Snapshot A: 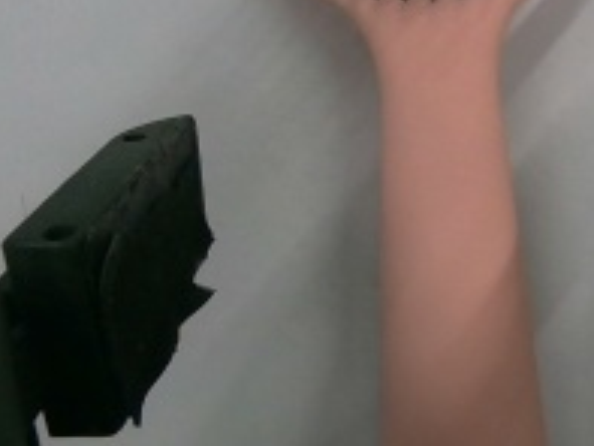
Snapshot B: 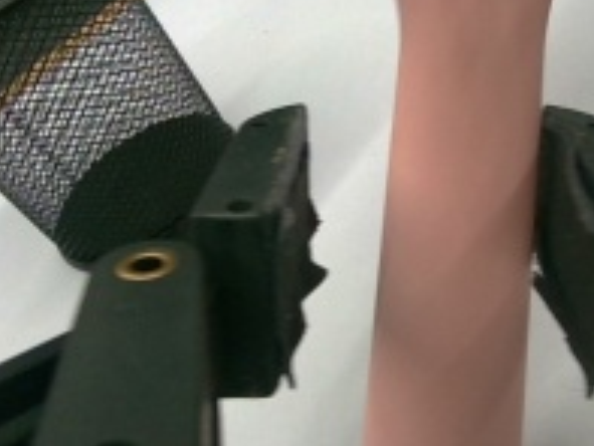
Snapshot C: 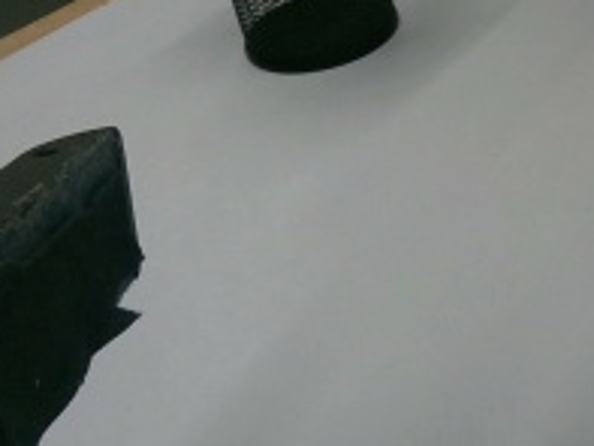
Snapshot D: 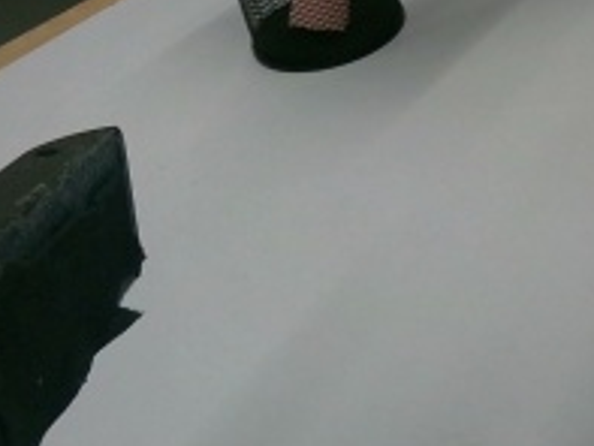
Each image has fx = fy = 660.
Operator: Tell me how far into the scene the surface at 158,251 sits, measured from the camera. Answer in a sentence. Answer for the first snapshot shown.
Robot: I'd say 3.6 in.
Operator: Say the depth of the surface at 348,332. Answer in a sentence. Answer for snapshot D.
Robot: I'd say 7.8 in.
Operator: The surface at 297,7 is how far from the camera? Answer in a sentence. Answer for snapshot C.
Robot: The camera is 12.0 in from the surface at 297,7.
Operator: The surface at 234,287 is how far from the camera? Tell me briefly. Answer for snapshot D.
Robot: About 8.9 in.
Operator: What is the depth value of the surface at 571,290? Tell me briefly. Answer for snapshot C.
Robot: About 7.2 in.
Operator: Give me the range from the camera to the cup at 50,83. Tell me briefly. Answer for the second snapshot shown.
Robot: Roughly 8.1 in.
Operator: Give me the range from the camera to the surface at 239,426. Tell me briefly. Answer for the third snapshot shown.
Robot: About 7.1 in from the camera.
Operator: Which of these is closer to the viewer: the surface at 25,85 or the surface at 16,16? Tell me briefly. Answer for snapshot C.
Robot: The surface at 25,85, by the look of it.
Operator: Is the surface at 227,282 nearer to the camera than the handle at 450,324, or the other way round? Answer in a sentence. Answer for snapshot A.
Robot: Pretty sure it's the handle at 450,324.
